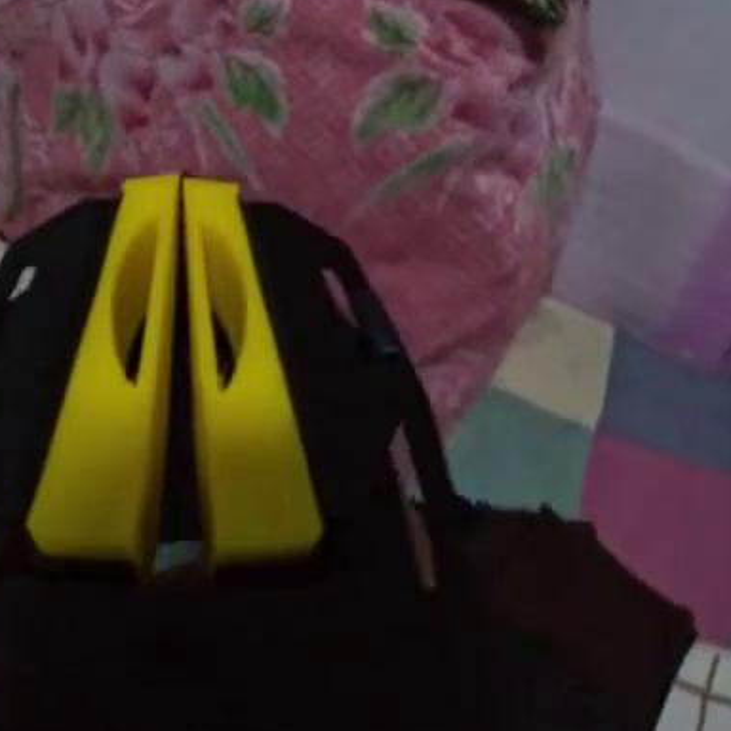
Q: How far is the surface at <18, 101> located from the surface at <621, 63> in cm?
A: 116.3 centimeters
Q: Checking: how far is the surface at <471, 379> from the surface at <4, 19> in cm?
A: 91.6 centimeters
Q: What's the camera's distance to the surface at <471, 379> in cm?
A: 77.3 centimeters
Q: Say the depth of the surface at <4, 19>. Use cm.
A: 58.5 centimeters
